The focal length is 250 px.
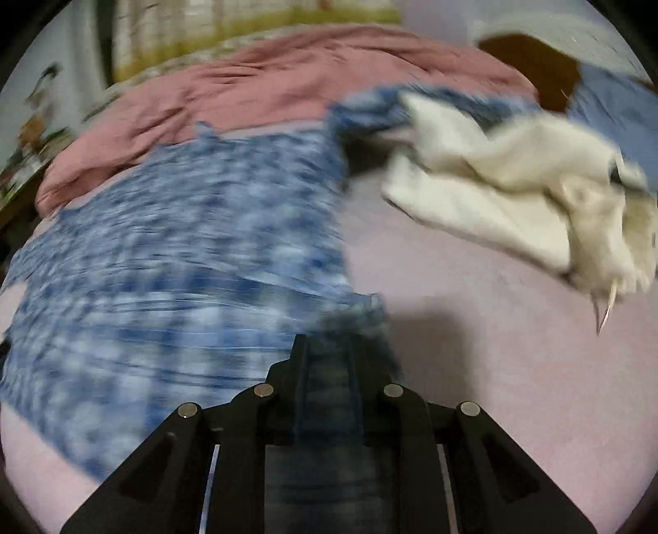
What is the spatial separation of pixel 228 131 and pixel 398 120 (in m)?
0.443

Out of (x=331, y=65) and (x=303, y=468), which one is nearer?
(x=303, y=468)

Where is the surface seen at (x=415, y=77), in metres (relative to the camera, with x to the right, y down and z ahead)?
(0.208, -0.478, 0.438)

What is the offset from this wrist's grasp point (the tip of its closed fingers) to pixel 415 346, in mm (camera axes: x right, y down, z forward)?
(48, 3, 6)

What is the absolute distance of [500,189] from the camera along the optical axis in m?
0.180

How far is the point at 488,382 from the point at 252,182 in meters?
0.321

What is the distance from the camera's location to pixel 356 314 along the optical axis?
14.2 centimetres

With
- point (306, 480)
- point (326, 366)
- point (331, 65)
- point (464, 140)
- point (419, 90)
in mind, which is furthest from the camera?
point (331, 65)

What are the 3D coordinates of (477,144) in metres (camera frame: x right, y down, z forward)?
(0.124, -0.111, 0.163)

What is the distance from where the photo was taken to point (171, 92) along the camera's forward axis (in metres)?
0.470

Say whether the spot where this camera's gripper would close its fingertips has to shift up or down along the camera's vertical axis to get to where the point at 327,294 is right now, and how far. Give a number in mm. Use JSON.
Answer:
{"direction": "up", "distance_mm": 26}

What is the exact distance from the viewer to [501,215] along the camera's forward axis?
17.1 centimetres

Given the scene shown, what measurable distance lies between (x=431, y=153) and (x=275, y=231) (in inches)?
5.91

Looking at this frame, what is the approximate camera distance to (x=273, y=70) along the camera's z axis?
535mm

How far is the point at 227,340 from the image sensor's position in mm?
143

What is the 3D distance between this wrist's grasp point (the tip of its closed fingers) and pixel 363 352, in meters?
0.031

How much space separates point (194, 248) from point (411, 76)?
0.599 meters

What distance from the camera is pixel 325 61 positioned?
1.348 ft

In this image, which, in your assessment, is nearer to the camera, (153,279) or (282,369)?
(282,369)

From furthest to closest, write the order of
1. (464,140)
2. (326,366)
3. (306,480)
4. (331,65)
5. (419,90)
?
(331,65)
(419,90)
(464,140)
(326,366)
(306,480)

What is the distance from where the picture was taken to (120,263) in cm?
21.4

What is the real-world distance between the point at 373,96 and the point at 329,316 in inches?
9.13

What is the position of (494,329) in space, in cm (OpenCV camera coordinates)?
(10.5, 3.3, 13.4)

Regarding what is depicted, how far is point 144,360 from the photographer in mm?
132

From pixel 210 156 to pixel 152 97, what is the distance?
42.4 centimetres

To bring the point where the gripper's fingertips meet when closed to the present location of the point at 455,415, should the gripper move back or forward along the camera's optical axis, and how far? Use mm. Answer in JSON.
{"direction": "back", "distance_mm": 64}

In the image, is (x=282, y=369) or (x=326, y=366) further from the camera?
(x=326, y=366)
